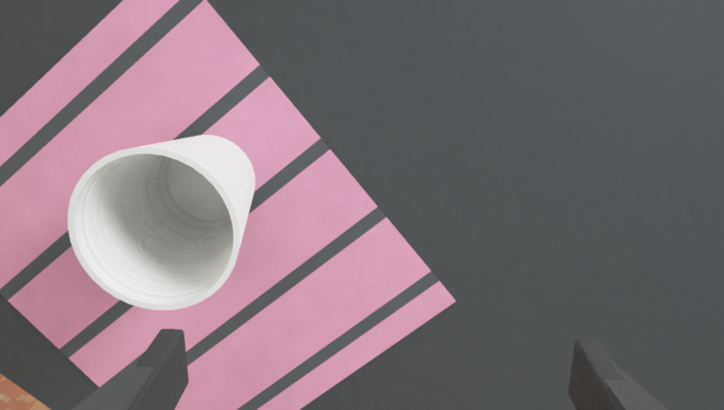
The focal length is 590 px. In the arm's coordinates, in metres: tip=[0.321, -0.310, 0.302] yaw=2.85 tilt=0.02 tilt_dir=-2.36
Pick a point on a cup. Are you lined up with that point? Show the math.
Cup: at (163, 219)
Going straight down, the gripper lands at: (377, 148)
Offset right in the image ≈ -0.127 m
Offset up in the image ≈ -0.039 m
Image right, in the arm's axes = (cos(yaw), sin(yaw)) = (cos(2.85), sin(2.85)) = (-0.958, 0.287)
Image up, in the arm's axes = (-sin(yaw), cos(yaw)) = (-0.287, -0.958)
Move = offset right * image right + offset up * image up = -0.127 * (-0.958, 0.287) + (-0.039) * (-0.287, -0.958) = (0.133, 0.001) m
New position = tip + move = (0.321, -0.310) + (0.133, 0.001) = (0.454, -0.309) m
Distance to move = sqrt(0.133^2 + 0.001^2) = 0.133 m
Lined up (within 0.02 m)? 0.133 >= 0.02, so no
